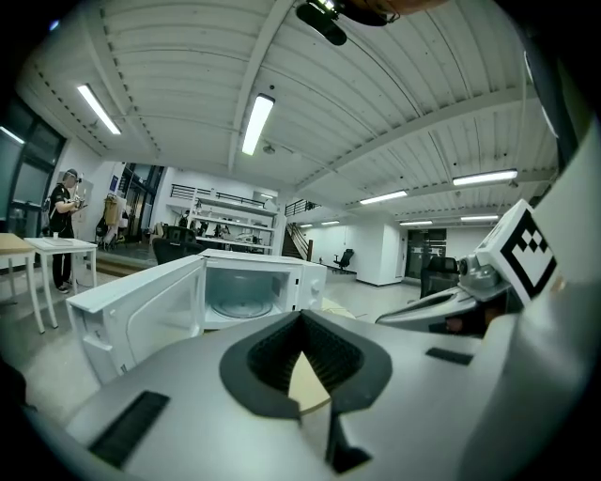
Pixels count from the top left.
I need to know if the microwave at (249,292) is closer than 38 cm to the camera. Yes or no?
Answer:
No.
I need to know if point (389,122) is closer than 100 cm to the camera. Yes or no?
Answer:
No.
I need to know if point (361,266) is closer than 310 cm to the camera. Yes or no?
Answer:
No.
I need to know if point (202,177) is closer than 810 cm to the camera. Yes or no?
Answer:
Yes.
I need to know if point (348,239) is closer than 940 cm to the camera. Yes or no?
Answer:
Yes.
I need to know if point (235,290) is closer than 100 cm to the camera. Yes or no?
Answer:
Yes.
